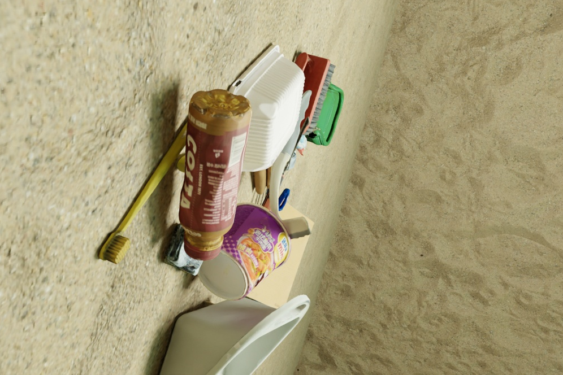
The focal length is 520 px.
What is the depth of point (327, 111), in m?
1.03
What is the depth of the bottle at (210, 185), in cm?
50.9
